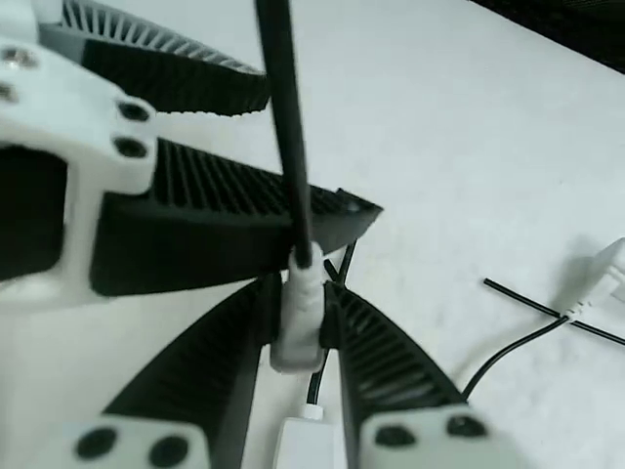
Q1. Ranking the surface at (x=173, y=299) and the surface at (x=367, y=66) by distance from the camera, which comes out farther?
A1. The surface at (x=367, y=66).

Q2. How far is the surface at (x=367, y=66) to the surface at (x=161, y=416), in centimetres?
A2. Roughly 35.0 cm.

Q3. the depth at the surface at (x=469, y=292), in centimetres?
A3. Roughly 26.9 cm.

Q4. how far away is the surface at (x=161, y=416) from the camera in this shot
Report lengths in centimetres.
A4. Roughly 7.7 cm.

